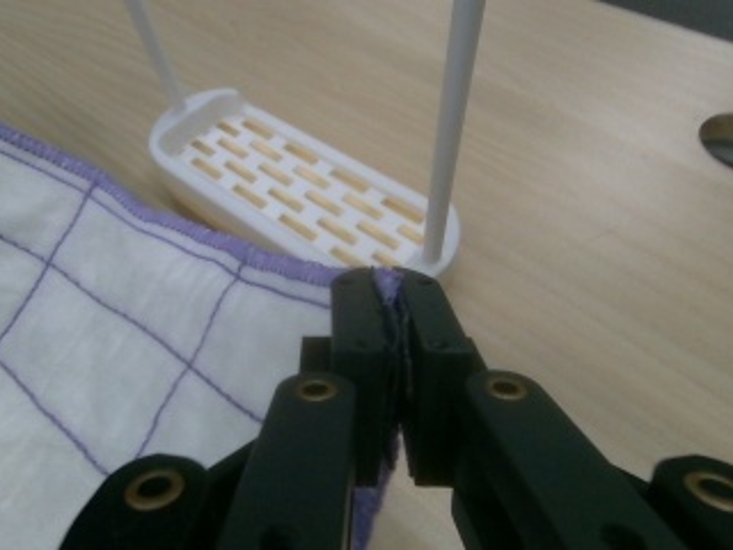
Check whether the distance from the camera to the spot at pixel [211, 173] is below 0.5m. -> yes
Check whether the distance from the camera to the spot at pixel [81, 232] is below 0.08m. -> no
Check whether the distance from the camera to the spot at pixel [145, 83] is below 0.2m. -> no
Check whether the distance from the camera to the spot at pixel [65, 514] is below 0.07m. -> no
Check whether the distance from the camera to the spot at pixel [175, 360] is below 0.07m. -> no
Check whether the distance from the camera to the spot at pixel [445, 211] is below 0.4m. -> yes
